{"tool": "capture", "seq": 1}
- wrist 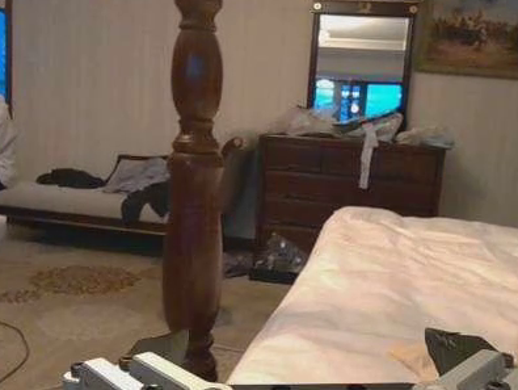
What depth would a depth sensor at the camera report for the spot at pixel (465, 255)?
That's 1.24m.
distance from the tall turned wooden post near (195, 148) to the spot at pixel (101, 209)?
The distance is about 2.73m.
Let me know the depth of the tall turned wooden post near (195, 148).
It's about 0.81m away.
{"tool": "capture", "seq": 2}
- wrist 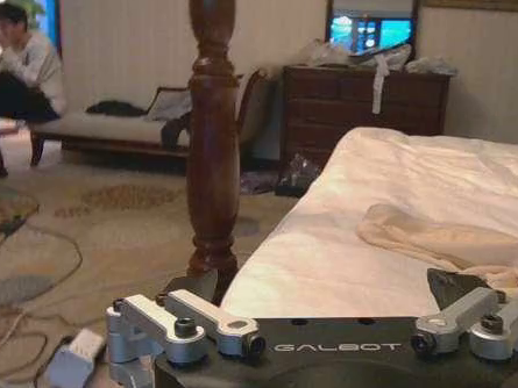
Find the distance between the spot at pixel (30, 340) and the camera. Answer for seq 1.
Depth: 2.07m.
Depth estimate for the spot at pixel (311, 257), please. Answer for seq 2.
Approximately 0.56m.
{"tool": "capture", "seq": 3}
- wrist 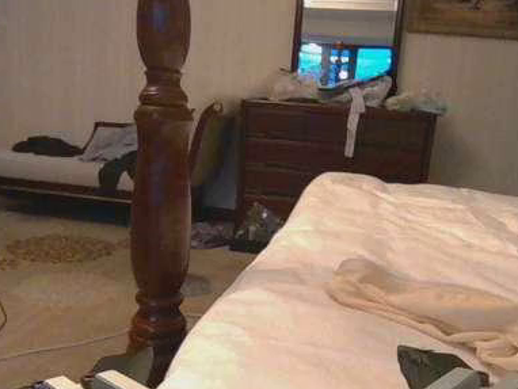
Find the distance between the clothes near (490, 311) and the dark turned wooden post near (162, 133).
Around 0.51m.
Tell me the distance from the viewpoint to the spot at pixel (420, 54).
3.66m, roughly.
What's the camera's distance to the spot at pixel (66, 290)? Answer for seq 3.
About 2.32m from the camera.
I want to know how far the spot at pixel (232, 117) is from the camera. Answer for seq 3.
Roughly 3.48m.
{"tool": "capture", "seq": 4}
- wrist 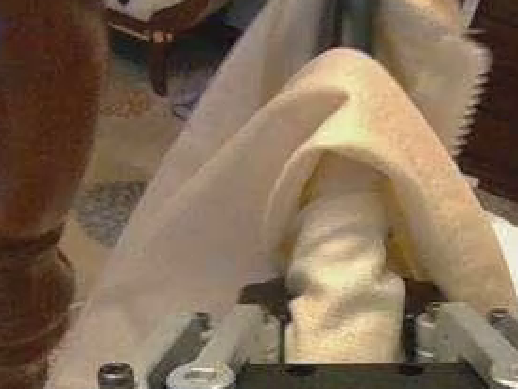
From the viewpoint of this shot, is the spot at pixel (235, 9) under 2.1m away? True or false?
False.
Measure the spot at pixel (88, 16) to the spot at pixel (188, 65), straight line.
roughly 3.00m
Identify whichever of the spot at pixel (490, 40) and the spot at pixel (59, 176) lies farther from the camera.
The spot at pixel (490, 40) is the farther one.
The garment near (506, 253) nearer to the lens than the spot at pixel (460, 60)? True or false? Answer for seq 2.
True.
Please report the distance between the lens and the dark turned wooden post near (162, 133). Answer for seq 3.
It's 0.81m away.
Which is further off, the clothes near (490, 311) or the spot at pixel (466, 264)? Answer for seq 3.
The spot at pixel (466, 264) is the farther one.
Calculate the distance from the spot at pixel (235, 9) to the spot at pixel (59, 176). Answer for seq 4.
Approximately 3.32m.
